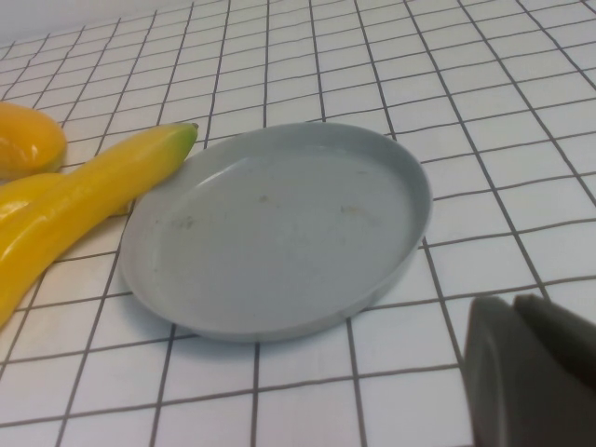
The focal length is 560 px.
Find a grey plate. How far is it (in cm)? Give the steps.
Pixel: (280, 234)
Edges: (120, 268), (432, 199)
Size in pixels = √((432 − 120)² + (268 − 199)²) = 320 px
Physical size ≈ 17.9 cm
Distance = focal length × physical size / size in pixels = 560 × 17.9 / 320 = 31.3 cm
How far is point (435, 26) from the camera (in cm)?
51.6
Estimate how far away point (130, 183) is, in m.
0.366
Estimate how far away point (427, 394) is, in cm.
24.4
